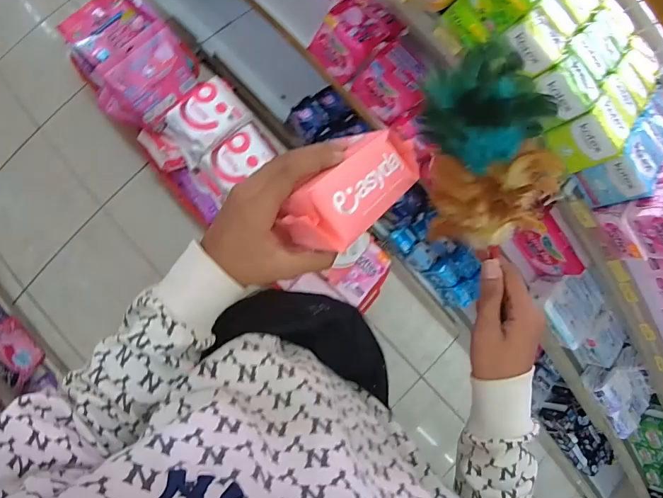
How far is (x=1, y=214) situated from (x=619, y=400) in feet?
6.221

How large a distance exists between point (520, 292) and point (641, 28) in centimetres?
66.3

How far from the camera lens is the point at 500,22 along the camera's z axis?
0.510 metres

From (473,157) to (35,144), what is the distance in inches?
52.29

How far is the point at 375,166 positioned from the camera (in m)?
0.336

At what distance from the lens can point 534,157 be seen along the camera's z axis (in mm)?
315

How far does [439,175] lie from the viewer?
340 mm

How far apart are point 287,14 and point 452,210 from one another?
0.830 meters

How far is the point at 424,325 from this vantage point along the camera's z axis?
137.8 centimetres

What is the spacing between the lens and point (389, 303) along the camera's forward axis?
1.342 m

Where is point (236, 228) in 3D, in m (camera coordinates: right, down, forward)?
(-0.073, -0.016, 0.331)

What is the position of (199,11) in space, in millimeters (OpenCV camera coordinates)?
(-415, -768, 1207)

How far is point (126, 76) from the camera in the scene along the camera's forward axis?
0.872 metres

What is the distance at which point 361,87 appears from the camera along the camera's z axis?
2.839 ft

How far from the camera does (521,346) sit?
13.44 inches

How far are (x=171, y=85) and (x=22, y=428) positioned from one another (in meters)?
0.869

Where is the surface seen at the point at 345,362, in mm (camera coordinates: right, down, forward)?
(16, 129, 484)

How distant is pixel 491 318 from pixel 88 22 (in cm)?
106.6
